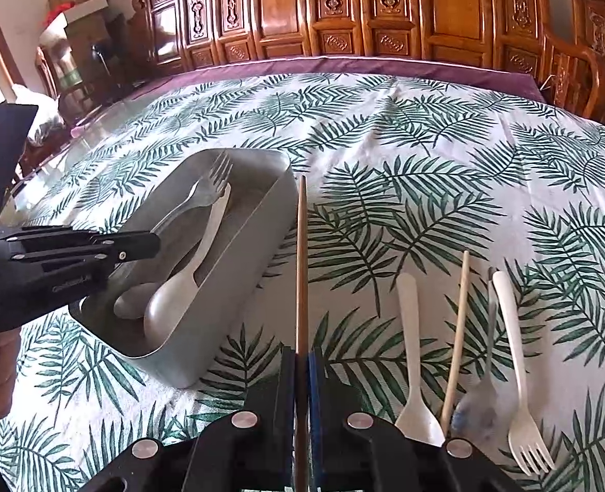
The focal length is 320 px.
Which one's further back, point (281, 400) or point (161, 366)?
Point (161, 366).
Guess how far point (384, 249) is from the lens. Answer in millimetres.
247 mm.
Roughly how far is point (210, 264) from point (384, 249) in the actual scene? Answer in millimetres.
145 mm.
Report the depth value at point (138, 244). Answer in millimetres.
201 mm.
